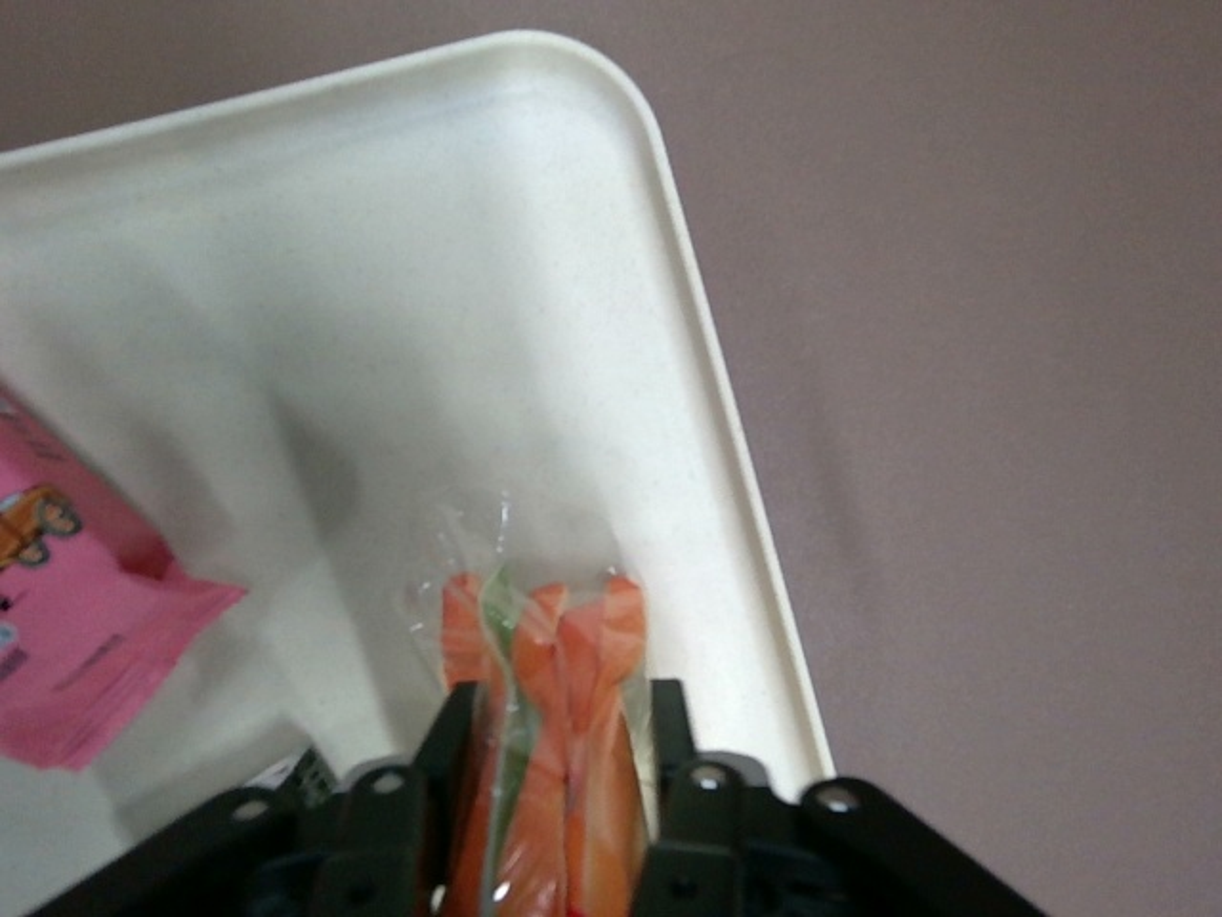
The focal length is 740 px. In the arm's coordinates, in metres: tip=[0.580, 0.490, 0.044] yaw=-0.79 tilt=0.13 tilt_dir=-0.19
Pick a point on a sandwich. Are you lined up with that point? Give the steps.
Sandwich: at (543, 736)
Going straight down, the gripper lands at: (573, 712)
Gap right in the image ≈ -0.006 m
Gap up in the image ≈ 0.001 m
Image right, in the arm's axes = (cos(yaw), sin(yaw)) = (cos(-0.79), sin(-0.79)) = (0.704, -0.710)
Image up, in the arm's axes = (-sin(yaw), cos(yaw)) = (0.710, 0.704)
Move = gap right × image right + gap up × image up = -0.006 × (0.704, -0.710) + 0.001 × (0.710, 0.704) = (-0.004, 0.005) m
Goal = tip + move = (0.580, 0.490) + (-0.004, 0.005) = (0.576, 0.495) m
Length of the move = √((-0.004)² + 0.005²) = 0.006 m
Lined up (within 0.02 m)? 0.006 < 0.02, so yes
